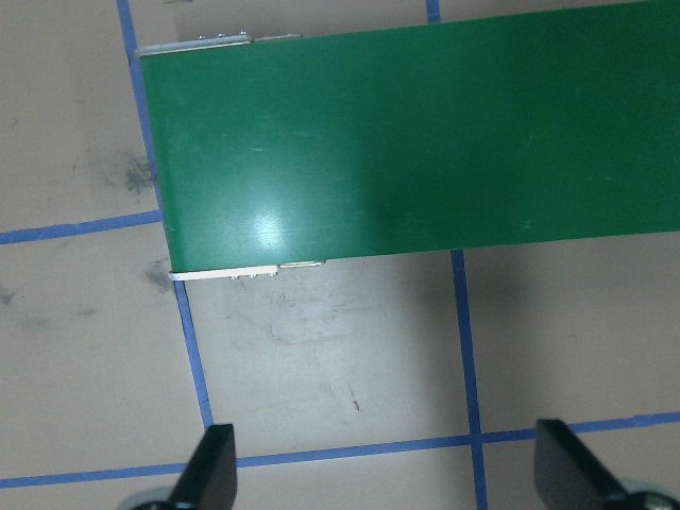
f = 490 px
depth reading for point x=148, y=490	18.5 inches
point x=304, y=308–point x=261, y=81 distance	7.6 inches
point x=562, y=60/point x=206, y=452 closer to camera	point x=206, y=452
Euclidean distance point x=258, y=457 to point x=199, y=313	5.8 inches
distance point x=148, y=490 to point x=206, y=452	16.3 inches
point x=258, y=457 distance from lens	18.0 inches
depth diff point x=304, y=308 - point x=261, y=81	3.8 inches
